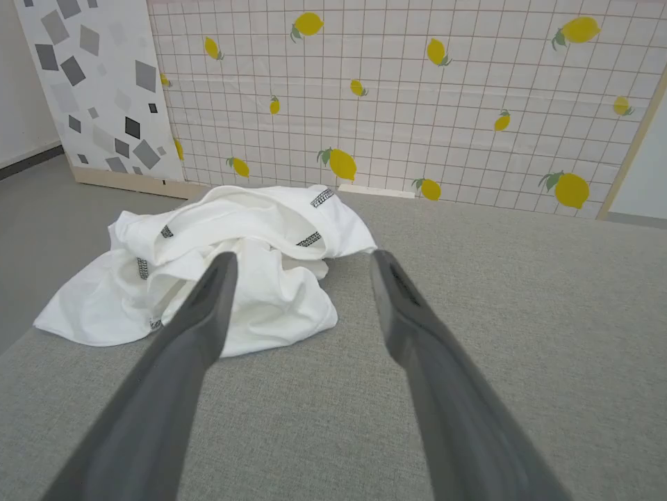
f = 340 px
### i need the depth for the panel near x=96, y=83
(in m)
0.999 metres

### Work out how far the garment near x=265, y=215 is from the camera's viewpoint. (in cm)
28.2 centimetres

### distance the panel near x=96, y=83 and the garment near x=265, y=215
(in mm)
1139 millimetres

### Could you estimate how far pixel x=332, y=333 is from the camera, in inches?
11.3 inches

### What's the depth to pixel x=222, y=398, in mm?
239 millimetres

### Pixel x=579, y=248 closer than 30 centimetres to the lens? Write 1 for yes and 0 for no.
0

